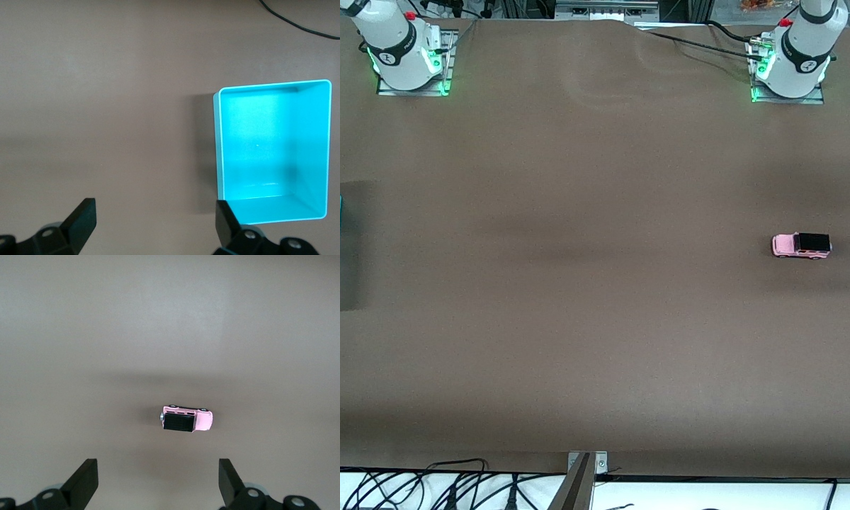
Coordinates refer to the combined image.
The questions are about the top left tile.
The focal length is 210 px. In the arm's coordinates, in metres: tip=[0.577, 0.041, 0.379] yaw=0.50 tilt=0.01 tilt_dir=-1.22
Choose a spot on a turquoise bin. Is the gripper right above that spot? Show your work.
Turquoise bin: at (219, 138)
Spot straight below the gripper: (165, 132)
Offset right in the picture ~ 0.126 m
Offset up in the picture ~ -0.006 m
Picture right, in the arm's axes = (cos(yaw), sin(yaw)) = (cos(0.50), sin(0.50)) = (0.878, 0.479)
Picture up, in the arm's axes = (-sin(yaw), cos(yaw)) = (-0.479, 0.878)
Move = offset right * picture right + offset up * picture up = 0.126 * (0.878, 0.479) + (-0.006) * (-0.479, 0.878) = (0.114, 0.055) m
New position = tip + move = (0.577, 0.041) + (0.114, 0.055) = (0.691, 0.096) m
Distance to move = sqrt(0.114**2 + 0.055**2) = 0.127 m
Lined up (within 0.02 m)? 0.127 >= 0.02, so no
